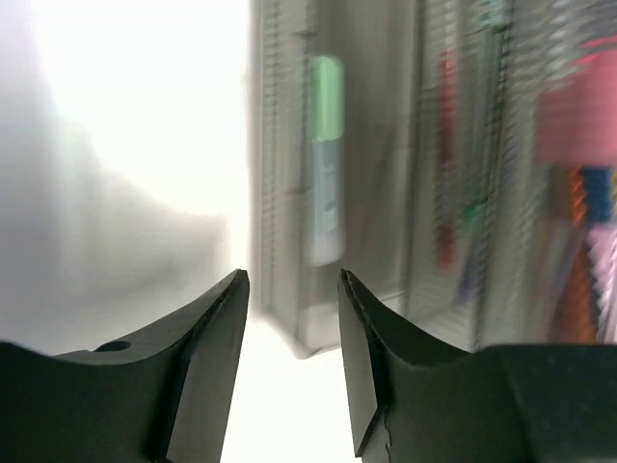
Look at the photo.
> Let me check the distance from pixel (33, 247) to pixel (462, 100). Report lengths in millimeters.
209 mm
> how about the green-and-white marker, is it farther than 400 mm from the camera
Nope
